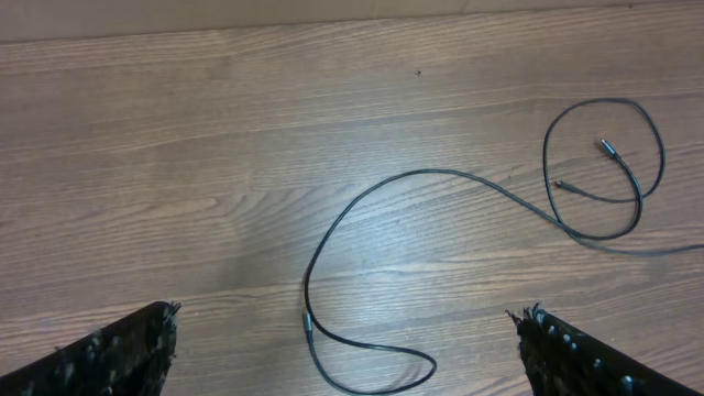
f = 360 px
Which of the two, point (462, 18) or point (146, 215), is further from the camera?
point (462, 18)
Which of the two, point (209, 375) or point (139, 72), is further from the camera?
point (139, 72)
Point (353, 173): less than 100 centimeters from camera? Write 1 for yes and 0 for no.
1
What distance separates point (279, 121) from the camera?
51.2 centimeters
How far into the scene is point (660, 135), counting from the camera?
56.2 centimeters
